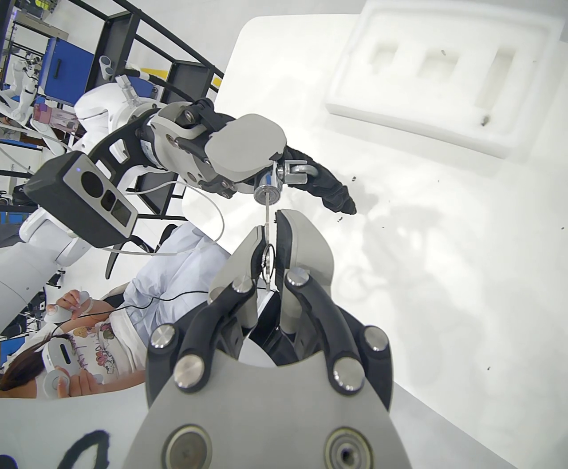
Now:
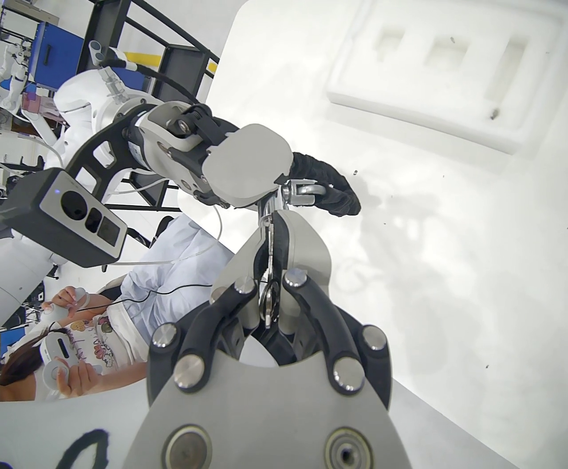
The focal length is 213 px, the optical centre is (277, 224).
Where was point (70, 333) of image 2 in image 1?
[72, 339]
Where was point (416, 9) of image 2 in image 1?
[409, 25]
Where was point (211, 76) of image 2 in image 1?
[215, 90]
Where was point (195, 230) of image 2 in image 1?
[199, 237]
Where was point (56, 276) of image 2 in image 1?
[58, 285]
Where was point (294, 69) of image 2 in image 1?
[294, 82]
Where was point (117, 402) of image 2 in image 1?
[119, 402]
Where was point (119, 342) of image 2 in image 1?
[121, 349]
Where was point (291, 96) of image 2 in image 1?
[292, 107]
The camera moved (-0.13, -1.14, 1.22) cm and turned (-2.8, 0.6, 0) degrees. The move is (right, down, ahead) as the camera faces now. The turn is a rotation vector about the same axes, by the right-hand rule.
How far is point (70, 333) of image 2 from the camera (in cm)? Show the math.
Same point in image 1: (72, 339)
Lens distortion: too large to triangulate
Estimated depth ≈ 62.6 cm
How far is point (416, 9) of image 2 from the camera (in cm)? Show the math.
Same point in image 1: (409, 25)
Lens distortion: too large to triangulate
Estimated depth ≈ 30.4 cm
